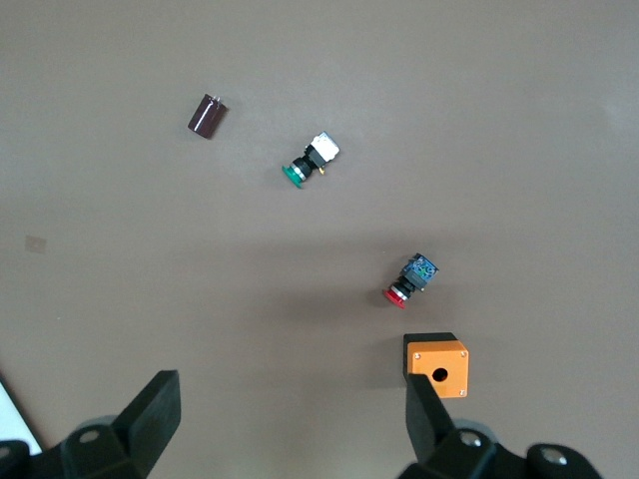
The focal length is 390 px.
the point at (496, 68) depth from viewpoint (m) = 0.52
the point at (230, 417)/the point at (287, 102) farther from lens = point at (230, 417)
Euclidean distance the point at (280, 341) to the point at (19, 210) (m) = 0.43
